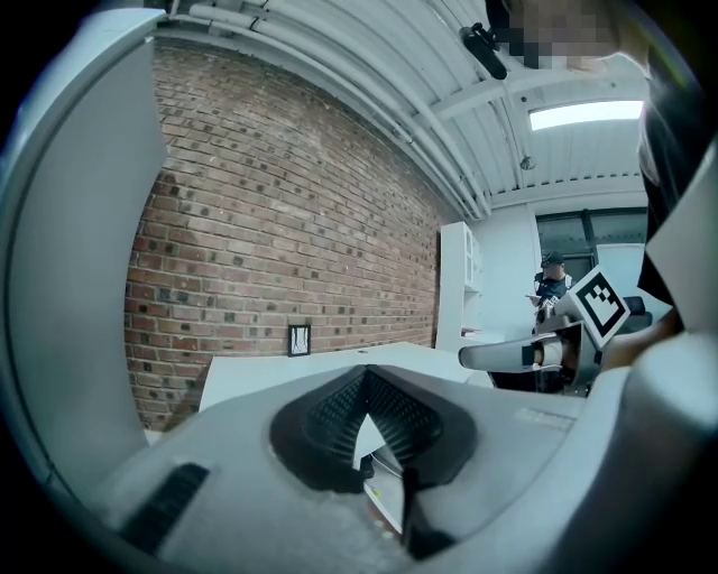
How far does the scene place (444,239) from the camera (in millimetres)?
1686

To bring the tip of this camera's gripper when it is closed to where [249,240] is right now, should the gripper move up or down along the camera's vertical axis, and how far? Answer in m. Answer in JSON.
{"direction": "up", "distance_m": 0.239}

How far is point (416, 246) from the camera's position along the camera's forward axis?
150.0 centimetres

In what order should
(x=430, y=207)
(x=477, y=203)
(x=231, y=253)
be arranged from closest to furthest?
(x=231, y=253)
(x=430, y=207)
(x=477, y=203)

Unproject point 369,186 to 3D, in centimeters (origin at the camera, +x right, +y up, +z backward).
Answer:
(3.2, 69.6, -112.1)

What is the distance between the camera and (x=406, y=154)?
1490 mm

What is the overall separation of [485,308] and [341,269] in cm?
234.9

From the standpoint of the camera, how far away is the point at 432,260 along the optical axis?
1.695m

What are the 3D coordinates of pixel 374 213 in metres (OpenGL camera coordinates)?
(0.064, 0.494, -1.146)

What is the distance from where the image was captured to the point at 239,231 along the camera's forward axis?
0.611 meters

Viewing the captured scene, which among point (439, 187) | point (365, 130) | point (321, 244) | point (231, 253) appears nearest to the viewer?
point (231, 253)

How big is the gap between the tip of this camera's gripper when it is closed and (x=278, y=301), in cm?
74.0

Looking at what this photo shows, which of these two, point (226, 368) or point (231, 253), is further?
point (231, 253)

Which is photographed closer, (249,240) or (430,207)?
(249,240)

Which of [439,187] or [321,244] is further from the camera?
[439,187]

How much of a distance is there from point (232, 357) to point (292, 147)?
1.090m

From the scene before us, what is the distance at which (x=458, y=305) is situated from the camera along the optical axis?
149.4 cm

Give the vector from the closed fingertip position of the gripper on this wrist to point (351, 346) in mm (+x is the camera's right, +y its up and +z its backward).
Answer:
(-90, -339, -884)

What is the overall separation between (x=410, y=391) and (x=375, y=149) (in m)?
1.597

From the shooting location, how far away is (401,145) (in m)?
1.401

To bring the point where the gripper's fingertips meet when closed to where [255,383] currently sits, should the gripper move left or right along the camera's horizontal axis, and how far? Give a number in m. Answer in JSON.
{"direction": "left", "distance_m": 0.361}

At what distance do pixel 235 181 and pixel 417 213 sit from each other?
1479 mm

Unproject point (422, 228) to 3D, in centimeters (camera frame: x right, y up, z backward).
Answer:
(56.5, 54.4, -158.0)

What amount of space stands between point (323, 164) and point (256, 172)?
1.330ft

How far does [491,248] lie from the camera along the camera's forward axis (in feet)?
7.447

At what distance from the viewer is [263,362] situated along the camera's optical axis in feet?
1.977

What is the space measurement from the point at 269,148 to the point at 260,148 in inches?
1.89
